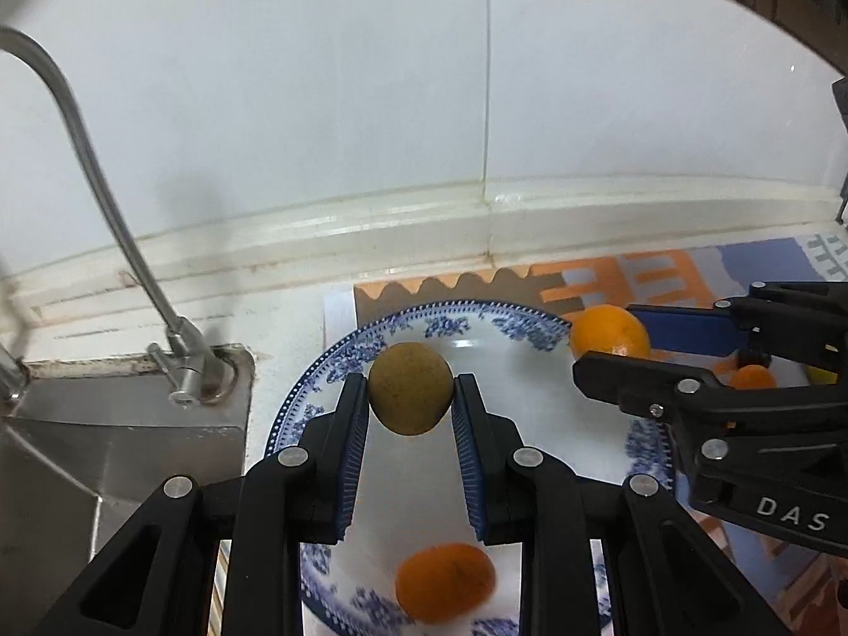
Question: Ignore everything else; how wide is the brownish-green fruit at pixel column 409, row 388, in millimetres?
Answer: Roughly 26 mm

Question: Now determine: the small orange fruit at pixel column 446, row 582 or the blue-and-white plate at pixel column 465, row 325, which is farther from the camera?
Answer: The blue-and-white plate

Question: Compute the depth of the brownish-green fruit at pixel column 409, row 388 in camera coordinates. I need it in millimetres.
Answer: Roughly 108 mm

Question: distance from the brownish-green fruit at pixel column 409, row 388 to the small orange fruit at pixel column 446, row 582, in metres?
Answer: Roughly 0.08 m

